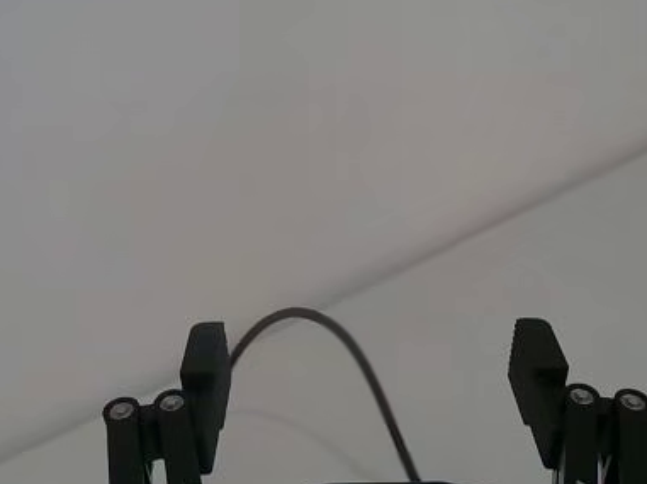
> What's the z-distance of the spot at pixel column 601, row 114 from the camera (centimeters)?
Maybe 51.1 centimeters.
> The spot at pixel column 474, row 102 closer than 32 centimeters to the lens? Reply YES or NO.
NO
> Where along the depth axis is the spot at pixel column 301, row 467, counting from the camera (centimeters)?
The camera is 36.5 centimeters from the spot at pixel column 301, row 467.
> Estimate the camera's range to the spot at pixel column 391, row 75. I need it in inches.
It's about 15.9 inches away.
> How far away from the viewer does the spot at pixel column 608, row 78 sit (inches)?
19.5 inches from the camera.
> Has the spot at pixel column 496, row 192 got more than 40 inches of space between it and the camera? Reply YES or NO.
NO
